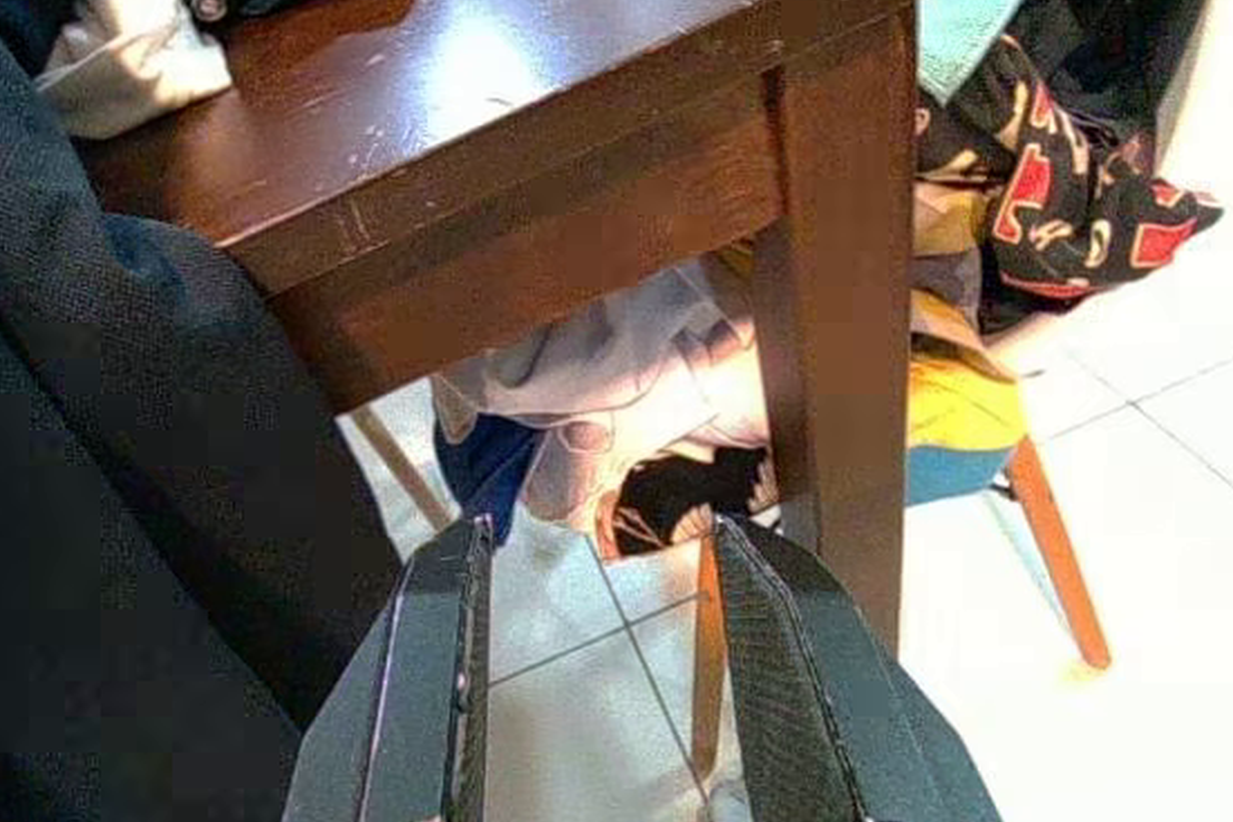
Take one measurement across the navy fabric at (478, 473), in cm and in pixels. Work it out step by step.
True size ≈ 5.2 cm
Edges: (438, 460), (521, 488)
Size in the image = √((521 − 438)² + (488 − 460)²) = 88 px
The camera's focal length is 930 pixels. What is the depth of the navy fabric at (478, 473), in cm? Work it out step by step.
Distance = focal length × true size ÷ size in the image = 930 × 5.2 ÷ 88 = 55.0 cm
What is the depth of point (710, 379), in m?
0.475
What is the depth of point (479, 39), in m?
0.263
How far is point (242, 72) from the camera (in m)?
0.294
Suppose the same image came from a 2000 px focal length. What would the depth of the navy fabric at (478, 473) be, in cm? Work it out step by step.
Distance = focal length × true size ÷ size in the image = 2000 × 5.2 ÷ 88 = 118.2 cm
